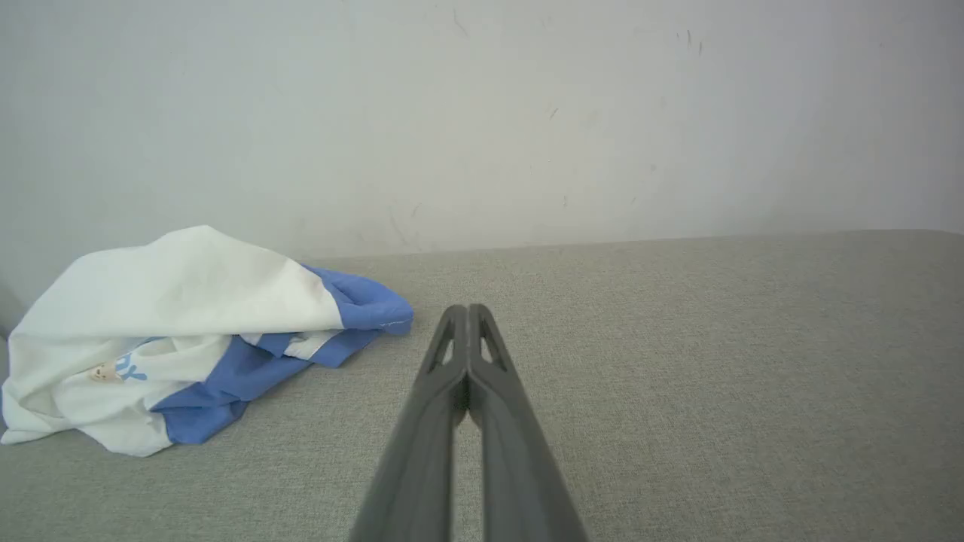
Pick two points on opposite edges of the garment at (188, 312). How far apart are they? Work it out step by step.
True size ≈ 14.4 cm
Edge pixels: (168, 234), (220, 428)
Apparent size = sqrt((220 - 168)^2 + (428 - 234)^2) = 201 px
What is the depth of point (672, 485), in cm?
20.1
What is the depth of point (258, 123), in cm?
49.2
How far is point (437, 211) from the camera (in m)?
0.578
